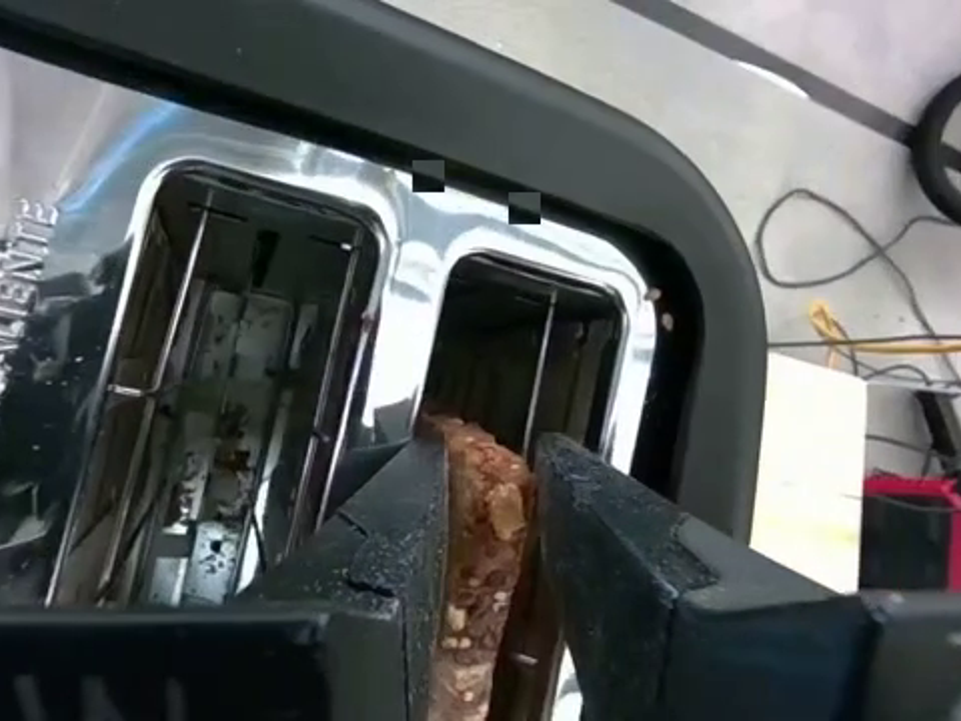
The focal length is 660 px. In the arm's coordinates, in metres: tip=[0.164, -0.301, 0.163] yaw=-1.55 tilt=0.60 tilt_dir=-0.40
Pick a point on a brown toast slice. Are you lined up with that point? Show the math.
Brown toast slice: pixel (477, 501)
Where the gripper would land if lowered vertically: (500, 470)
Offset right in the image: about -0.004 m
Offset up in the image: about -0.006 m
Image right, in the arm's axes = (cos(yaw), sin(yaw)) = (cos(-1.55), sin(-1.55)) = (0.021, -1.000)
Image up, in the arm's axes = (-sin(yaw), cos(yaw)) = (1.000, 0.021)
Move = offset right * image right + offset up * image up = -0.004 * (0.021, -1.000) + (-0.006) * (1.000, 0.021) = (-0.006, 0.004) m
Goal = tip + move = (0.164, -0.301) + (-0.006, 0.004) = (0.158, -0.297) m
Distance to move = sqrt((-0.006)^2 + 0.004^2) = 0.007 m
Lined up (within 0.02 m)? 0.007 < 0.02, so yes
